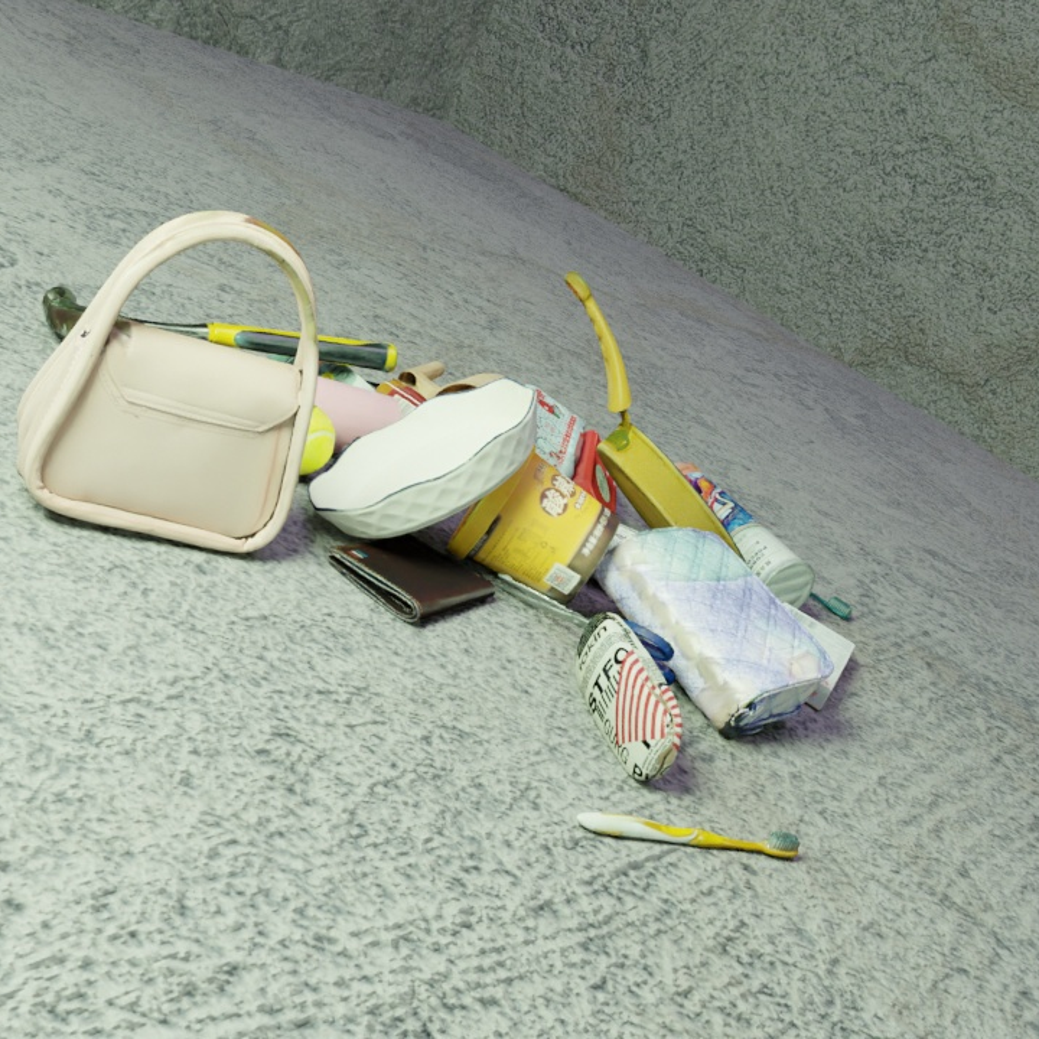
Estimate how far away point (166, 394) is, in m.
0.88
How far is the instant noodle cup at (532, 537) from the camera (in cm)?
114.6
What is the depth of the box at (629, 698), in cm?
99.1
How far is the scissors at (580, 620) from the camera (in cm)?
110.1
